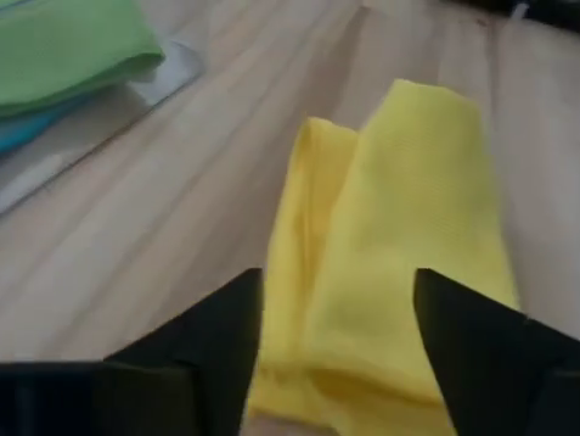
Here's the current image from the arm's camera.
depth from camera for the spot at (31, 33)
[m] approx. 0.211m
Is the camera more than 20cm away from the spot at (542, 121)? yes
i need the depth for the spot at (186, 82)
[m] approx. 0.270m
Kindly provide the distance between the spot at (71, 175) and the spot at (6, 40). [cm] approx. 7.7cm
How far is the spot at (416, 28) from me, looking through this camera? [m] approx. 0.386m
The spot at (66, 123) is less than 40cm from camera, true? yes
